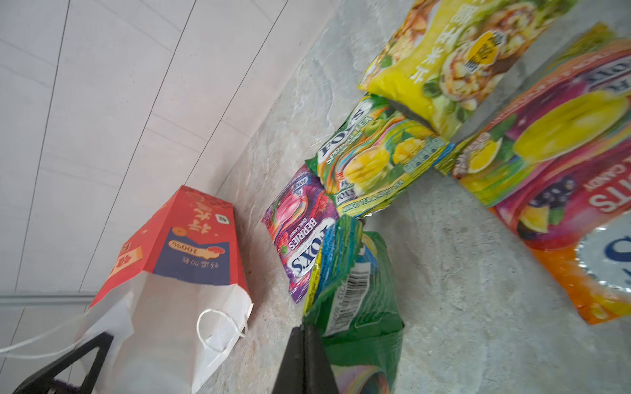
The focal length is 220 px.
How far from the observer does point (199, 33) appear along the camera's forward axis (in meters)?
0.409

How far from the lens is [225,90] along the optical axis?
48.5 cm

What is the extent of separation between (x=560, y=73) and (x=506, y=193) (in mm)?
92

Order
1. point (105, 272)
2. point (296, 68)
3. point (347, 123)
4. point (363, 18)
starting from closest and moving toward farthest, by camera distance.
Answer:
point (347, 123)
point (363, 18)
point (296, 68)
point (105, 272)

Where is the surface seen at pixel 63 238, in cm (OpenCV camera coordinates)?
(-64.9, 7.5, 58.7)

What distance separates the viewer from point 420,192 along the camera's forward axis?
238 millimetres

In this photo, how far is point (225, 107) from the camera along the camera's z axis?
507 mm

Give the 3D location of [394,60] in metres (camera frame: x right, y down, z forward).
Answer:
(0.100, -0.155, 0.249)

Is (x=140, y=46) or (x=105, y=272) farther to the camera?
(x=105, y=272)

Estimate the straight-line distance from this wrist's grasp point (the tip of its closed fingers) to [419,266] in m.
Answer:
0.174

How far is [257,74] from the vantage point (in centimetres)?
48.6

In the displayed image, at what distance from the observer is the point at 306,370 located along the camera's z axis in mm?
70

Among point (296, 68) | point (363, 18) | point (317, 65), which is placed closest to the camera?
point (363, 18)

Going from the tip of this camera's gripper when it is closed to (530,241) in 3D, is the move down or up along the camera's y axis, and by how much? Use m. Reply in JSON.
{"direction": "up", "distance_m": 0.029}

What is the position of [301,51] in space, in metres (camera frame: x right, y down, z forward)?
(-0.010, -0.322, 0.488)

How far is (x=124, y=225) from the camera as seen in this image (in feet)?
2.053

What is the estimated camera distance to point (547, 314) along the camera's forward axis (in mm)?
161

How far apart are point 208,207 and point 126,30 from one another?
1.006 ft

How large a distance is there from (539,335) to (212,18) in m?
0.584

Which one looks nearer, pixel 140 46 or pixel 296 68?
pixel 140 46

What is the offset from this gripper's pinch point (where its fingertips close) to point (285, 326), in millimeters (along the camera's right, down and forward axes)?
(-32, 114, 234)

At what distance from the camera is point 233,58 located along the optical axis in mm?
452

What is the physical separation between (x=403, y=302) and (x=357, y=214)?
9.7cm

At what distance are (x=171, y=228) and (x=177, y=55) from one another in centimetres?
30.9

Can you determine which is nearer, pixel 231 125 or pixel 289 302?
pixel 289 302

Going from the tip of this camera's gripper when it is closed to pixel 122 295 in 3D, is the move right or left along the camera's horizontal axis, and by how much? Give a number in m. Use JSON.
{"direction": "left", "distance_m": 0.231}

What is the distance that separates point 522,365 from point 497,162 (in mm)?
144
